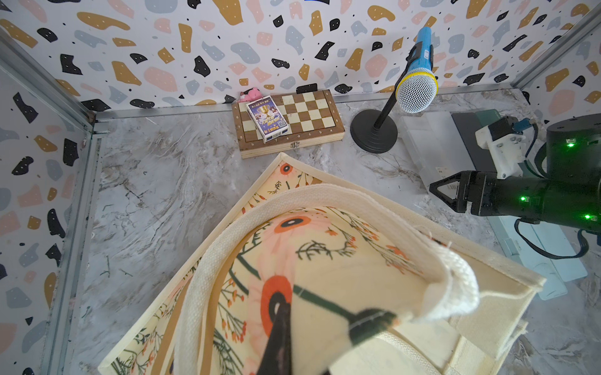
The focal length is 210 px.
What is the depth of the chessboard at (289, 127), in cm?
49.8
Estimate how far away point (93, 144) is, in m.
0.454
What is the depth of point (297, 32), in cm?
42.1
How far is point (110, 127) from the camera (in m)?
0.460
